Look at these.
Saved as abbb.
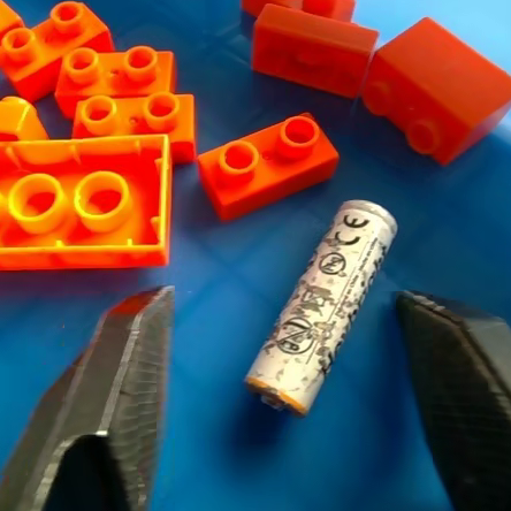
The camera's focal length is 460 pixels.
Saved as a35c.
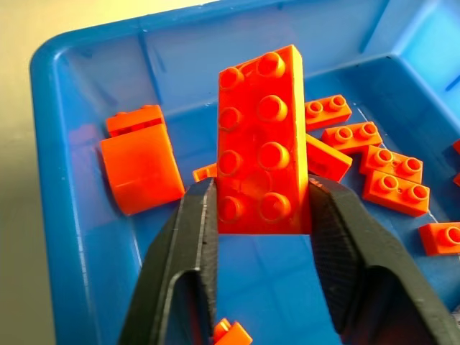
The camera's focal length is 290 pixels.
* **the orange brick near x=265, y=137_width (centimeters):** 3
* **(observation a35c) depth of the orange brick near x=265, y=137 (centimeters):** 9
